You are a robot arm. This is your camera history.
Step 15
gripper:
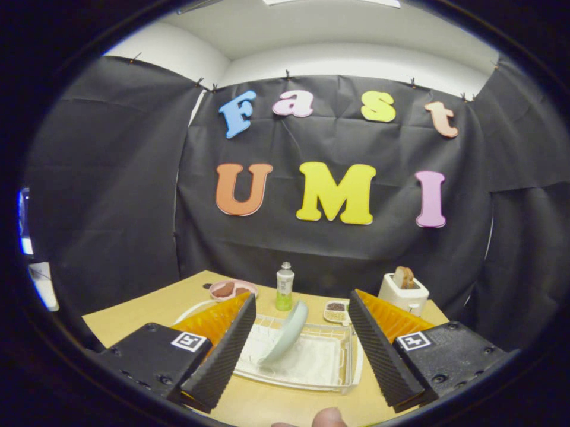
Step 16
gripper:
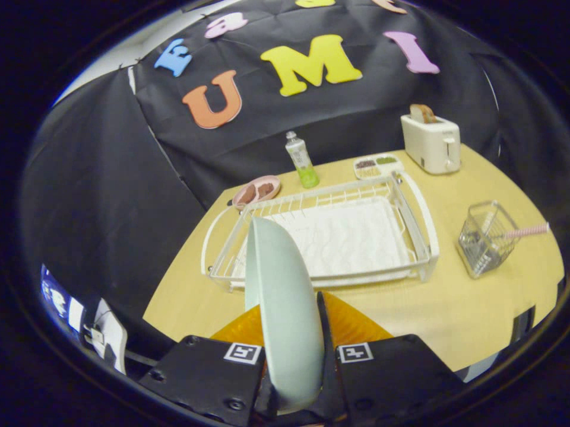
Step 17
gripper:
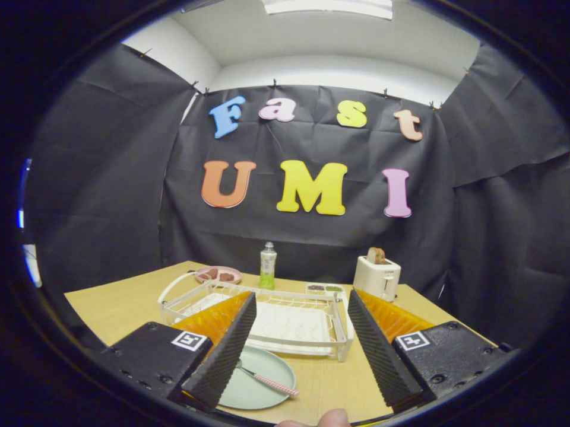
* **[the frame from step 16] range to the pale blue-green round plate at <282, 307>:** 86 millimetres.
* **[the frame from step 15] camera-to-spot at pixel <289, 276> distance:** 628 millimetres.
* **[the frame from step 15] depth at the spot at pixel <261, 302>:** 665 millimetres.
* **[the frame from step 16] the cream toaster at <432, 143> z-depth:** 349 millimetres.
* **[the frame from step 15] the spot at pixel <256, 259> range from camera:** 933 millimetres.
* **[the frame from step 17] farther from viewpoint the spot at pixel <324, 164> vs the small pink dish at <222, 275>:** The spot at pixel <324, 164>.
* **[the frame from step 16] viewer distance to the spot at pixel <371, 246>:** 336 millimetres.
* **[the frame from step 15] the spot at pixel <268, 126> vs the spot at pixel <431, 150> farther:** The spot at pixel <268, 126>.
